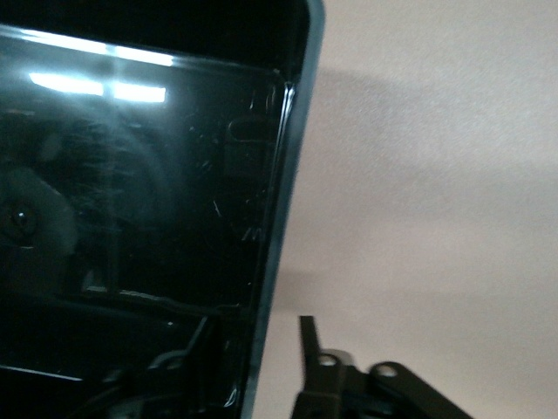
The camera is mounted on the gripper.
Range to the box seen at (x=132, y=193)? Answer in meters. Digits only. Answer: 0.199
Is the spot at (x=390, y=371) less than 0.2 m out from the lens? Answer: yes
